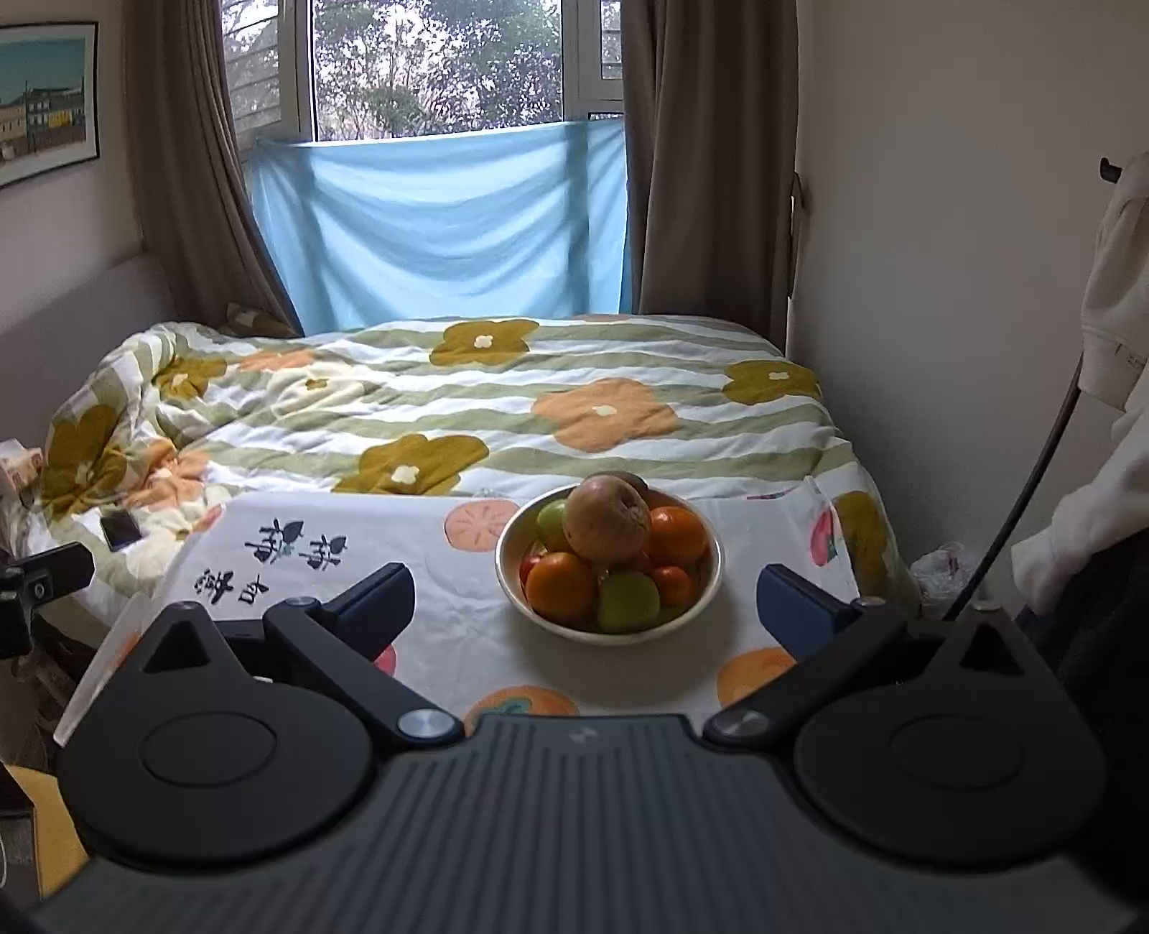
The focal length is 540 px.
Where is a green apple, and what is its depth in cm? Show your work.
Pixel: (628, 595)
Endpoints: (599, 602), (659, 602)
Apparent size = 659 − 599 = 60 px
Physical size ≈ 4.8 cm
Distance from the camera = focal length × physical size ÷ apparent size = 540 × 4.8 ÷ 60 = 43.2 cm
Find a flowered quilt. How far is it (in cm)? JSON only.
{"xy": [189, 417], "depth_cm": 106.5}
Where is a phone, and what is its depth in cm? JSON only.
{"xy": [126, 533], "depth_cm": 77.5}
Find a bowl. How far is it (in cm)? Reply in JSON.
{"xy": [516, 539], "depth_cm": 49.8}
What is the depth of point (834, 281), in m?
1.270
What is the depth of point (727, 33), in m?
1.182
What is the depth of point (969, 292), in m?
0.751
